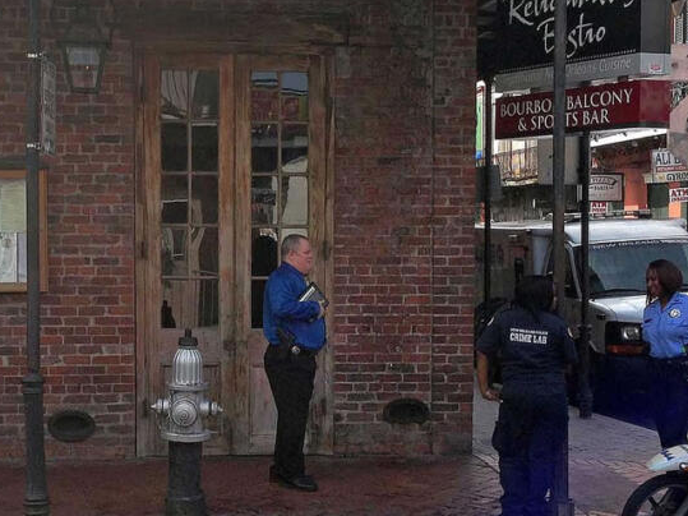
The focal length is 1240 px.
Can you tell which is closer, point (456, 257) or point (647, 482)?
point (647, 482)

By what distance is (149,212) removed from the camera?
9.20 metres

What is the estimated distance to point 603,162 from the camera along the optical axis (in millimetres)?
32600

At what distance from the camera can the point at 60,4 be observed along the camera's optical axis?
29.2 feet

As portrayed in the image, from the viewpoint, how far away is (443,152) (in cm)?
953

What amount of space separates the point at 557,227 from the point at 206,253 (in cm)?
285

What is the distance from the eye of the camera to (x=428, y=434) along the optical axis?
9623 mm

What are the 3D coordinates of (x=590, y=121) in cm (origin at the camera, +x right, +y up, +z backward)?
(195, 109, -1017)

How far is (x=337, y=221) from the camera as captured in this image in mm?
9395

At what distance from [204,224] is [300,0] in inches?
71.9

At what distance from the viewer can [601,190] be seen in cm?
2172

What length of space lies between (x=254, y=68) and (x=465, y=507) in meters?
3.60

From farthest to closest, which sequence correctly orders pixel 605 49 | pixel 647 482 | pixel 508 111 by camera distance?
pixel 508 111 > pixel 605 49 > pixel 647 482

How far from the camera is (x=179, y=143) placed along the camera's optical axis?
365 inches

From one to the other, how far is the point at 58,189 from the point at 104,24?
1263 mm

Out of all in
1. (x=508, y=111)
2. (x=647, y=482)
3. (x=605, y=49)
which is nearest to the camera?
(x=647, y=482)

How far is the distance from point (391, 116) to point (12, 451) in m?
3.77

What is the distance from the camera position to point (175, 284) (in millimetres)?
9267

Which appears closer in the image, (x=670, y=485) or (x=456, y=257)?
(x=670, y=485)

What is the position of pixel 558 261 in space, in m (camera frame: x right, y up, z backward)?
(1.27, -0.02, -7.63)

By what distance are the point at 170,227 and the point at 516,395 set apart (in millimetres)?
3159

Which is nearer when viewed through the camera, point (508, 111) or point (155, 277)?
point (155, 277)

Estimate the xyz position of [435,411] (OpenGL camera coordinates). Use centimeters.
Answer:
(69, -117, -959)
